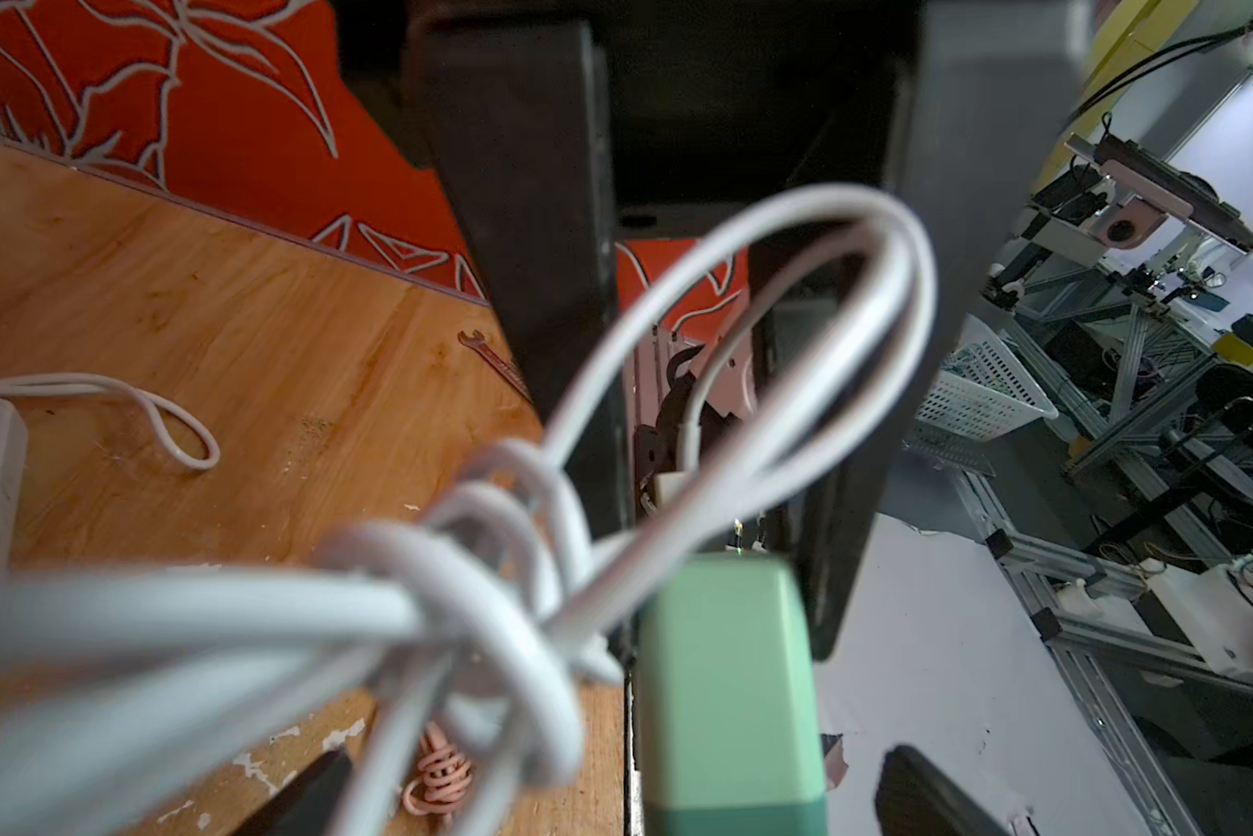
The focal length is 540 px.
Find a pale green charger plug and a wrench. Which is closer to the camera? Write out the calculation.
Pale green charger plug: at (731, 763), depth ≈ 7.5 cm
Wrench: at (473, 340), depth ≈ 59.2 cm
Compare the depths: 7.5 < 59.2
Closer to the camera: pale green charger plug
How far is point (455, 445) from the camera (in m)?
0.492
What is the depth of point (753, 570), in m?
0.081
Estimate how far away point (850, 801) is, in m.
0.405
